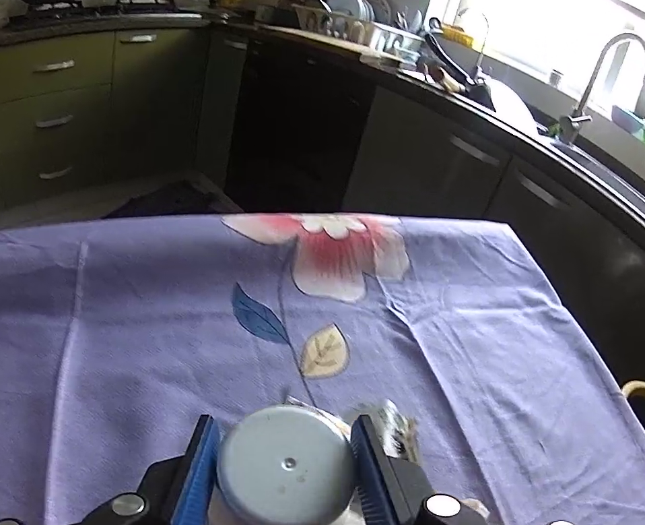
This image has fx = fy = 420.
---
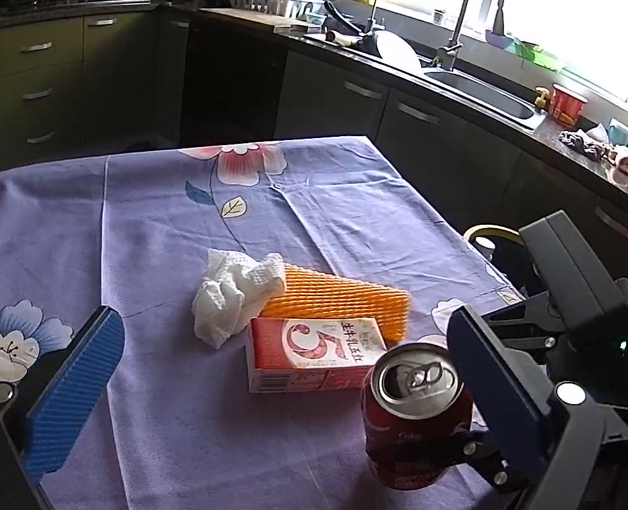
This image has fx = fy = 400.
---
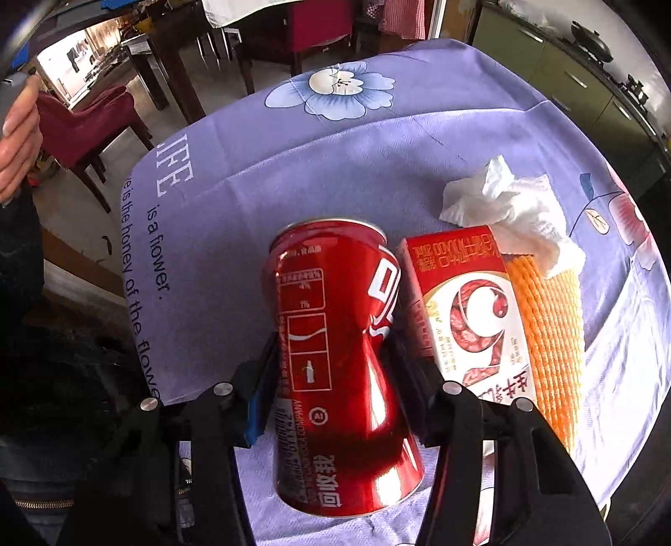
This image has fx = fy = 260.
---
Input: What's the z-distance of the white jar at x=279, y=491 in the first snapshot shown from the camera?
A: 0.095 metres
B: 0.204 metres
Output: A
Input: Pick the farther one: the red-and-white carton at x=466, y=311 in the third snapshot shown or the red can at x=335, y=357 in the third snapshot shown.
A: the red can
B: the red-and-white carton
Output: B
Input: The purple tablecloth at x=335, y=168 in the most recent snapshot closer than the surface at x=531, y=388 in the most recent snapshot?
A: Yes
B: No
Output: B
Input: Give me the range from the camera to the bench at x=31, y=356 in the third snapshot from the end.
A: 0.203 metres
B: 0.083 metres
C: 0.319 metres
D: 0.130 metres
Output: A
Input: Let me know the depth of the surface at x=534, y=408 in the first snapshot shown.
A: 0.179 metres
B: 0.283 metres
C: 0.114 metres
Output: B
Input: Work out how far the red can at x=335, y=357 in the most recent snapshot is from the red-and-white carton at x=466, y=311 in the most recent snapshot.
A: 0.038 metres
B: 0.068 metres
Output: B
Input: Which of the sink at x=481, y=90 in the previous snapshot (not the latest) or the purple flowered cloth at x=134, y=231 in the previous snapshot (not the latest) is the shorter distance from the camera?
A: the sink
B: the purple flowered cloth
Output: B
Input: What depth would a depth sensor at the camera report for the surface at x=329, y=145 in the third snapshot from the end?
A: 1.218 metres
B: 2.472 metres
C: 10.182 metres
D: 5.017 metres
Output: A
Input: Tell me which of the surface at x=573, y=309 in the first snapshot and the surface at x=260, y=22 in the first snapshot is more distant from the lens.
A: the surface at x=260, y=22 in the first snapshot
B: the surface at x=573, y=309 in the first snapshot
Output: A
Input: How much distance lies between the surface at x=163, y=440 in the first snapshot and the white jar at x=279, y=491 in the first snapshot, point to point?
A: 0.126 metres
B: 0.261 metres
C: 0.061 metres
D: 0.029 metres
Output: A
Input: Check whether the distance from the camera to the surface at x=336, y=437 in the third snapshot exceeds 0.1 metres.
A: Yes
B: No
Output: B
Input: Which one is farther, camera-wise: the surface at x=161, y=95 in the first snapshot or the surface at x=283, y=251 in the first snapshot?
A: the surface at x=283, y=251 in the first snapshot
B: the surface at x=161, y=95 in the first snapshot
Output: B
